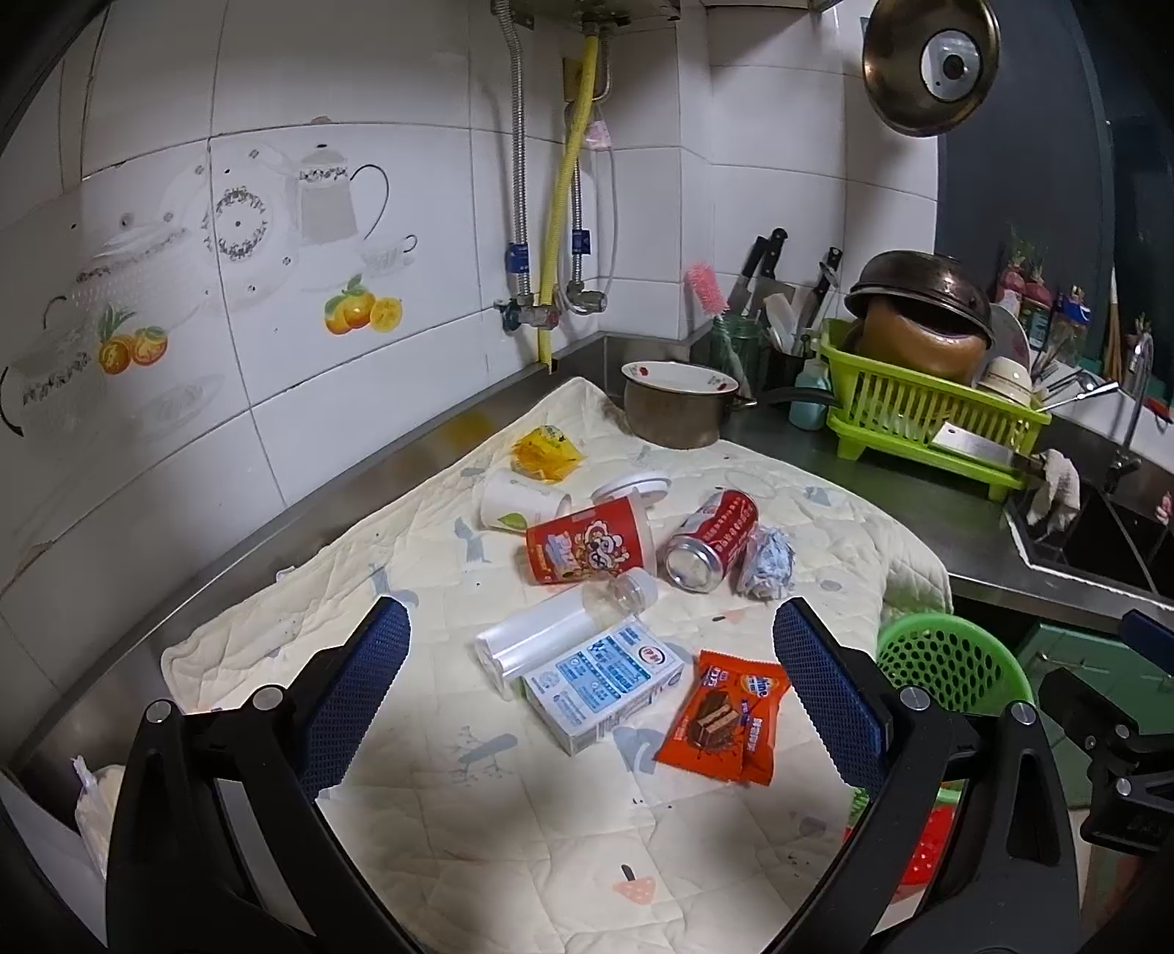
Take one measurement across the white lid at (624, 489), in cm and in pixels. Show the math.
Real size ≈ 8.0 cm
Endpoints: (597, 489), (669, 489)
Size in pixels = 669 - 597 = 72 px
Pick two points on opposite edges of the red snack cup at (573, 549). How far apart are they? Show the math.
Real size ≈ 11.5 cm
Endpoints: (529, 561), (650, 531)
Size in pixels = √((650 - 529)² + (561 - 531)²) = 125 px
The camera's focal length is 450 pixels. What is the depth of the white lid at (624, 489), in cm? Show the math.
Depth = focal length · real size / size in pixels = 450 · 8.0 / 72 = 50.0 cm
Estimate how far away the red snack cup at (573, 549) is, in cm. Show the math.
Depth = focal length · real size / size in pixels = 450 · 11.5 / 125 = 41.4 cm
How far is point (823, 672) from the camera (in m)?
0.08
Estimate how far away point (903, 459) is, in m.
0.65
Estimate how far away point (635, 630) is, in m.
0.35
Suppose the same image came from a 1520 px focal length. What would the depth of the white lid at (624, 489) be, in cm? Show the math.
Depth = focal length · real size / size in pixels = 1520 · 8.0 / 72 = 168.9 cm
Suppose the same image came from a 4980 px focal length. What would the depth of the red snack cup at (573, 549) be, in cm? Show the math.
Depth = focal length · real size / size in pixels = 4980 · 11.5 / 125 = 458.2 cm
